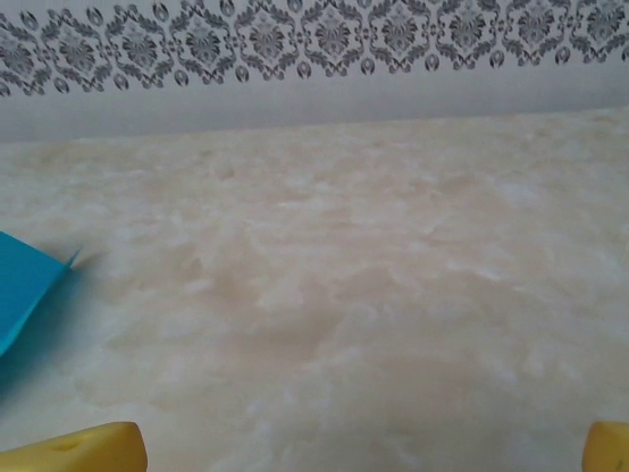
Query: With 0.4 meters more along my pointing direction, would I still be short of the paper at (x=28, y=271)?
[A] Yes
[B] No
Result: [B]
Query: Is the paper at (x=28, y=271) positioned to the left or right of the gripper in this frame?
[A] left
[B] right
Result: [A]
